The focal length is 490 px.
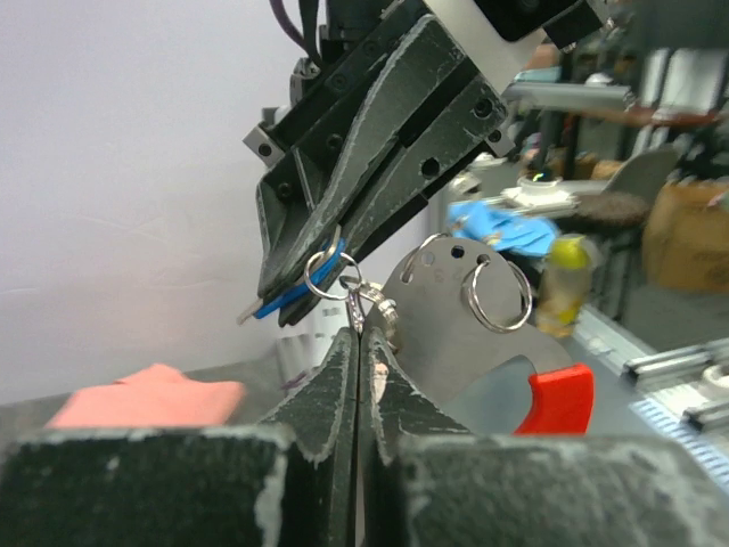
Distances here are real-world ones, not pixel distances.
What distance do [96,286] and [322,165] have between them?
0.671 metres

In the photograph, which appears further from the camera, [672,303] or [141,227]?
[672,303]

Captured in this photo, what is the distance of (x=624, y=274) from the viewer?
2464 mm

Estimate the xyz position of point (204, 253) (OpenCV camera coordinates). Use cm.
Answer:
(-25.3, -3.1, 78.0)

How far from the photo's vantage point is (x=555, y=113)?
1.335 m

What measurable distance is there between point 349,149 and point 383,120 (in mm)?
19

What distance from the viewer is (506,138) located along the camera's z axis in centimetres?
21.7

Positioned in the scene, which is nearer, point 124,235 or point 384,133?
point 384,133

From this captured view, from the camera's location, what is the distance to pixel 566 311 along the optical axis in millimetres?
849

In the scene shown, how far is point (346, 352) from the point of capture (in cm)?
11.8

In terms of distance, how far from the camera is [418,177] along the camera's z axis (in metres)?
0.190

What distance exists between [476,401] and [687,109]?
394.6cm

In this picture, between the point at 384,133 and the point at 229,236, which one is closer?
the point at 384,133

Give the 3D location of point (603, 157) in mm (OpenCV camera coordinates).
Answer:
(2051, -994, 4206)

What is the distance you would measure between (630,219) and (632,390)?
1.303 m

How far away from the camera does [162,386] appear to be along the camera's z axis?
73.6 centimetres

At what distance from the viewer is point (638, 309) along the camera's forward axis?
97.88 inches

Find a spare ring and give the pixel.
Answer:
(497, 295)
